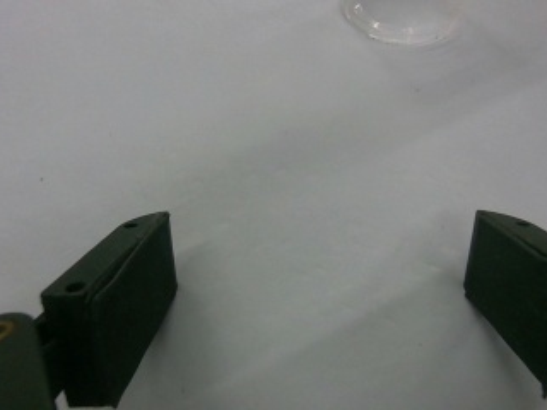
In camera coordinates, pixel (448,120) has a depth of 130 millimeters.
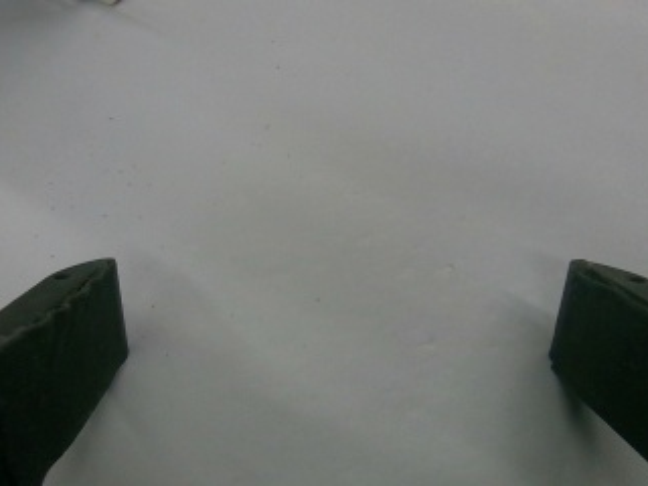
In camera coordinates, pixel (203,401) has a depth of 106 millimeters.
